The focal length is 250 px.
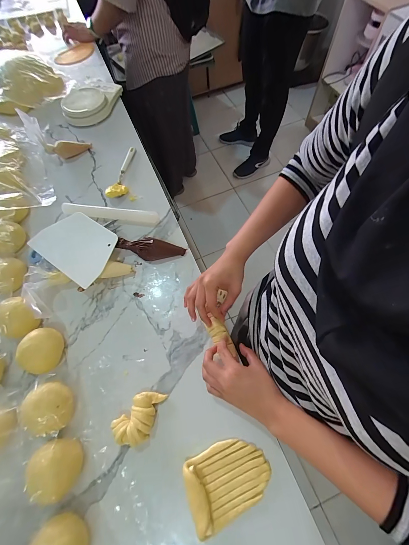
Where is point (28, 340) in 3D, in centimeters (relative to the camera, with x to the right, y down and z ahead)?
(-29.9, 11.6, 41.6)

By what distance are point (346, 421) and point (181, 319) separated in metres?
0.307

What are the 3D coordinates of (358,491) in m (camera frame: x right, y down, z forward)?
(0.169, 0.240, 0.269)

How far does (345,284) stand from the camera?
16.9 cm

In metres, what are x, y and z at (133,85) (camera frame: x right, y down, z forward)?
(-0.307, -0.809, 1.060)

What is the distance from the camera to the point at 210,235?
1.468 meters

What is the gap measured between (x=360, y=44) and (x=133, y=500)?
82.72 inches

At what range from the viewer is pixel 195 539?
0.329m

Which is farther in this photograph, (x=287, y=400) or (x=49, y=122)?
(x=49, y=122)

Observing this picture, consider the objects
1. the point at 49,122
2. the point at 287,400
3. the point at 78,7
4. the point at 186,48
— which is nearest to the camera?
the point at 287,400

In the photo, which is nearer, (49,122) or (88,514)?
(88,514)

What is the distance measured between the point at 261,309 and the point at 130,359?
246 millimetres

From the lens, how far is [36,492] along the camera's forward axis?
323mm

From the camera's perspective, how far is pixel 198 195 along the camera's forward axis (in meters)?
1.614

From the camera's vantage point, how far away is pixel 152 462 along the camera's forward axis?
367mm

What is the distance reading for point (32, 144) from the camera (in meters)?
0.674

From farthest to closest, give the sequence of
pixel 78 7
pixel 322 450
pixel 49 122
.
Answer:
pixel 78 7
pixel 49 122
pixel 322 450

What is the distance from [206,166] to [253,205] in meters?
0.431

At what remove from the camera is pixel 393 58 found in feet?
0.606

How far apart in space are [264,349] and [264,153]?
5.030 feet

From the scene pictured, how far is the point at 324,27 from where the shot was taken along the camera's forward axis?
63.96 inches

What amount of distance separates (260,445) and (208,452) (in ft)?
0.256

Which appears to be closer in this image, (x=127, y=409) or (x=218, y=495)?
(x=218, y=495)
